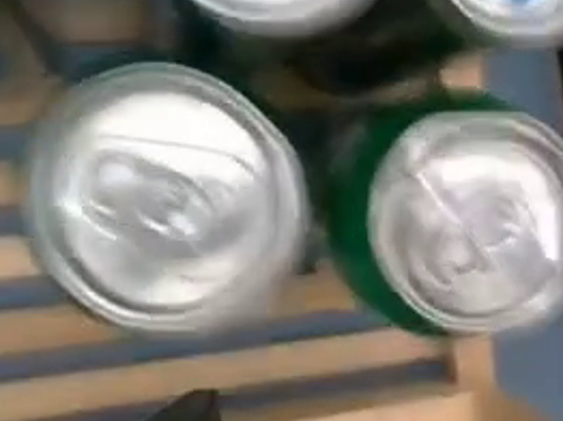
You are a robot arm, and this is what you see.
[INFO] the can at column 164, row 183 width, estimated: 0.060 meters
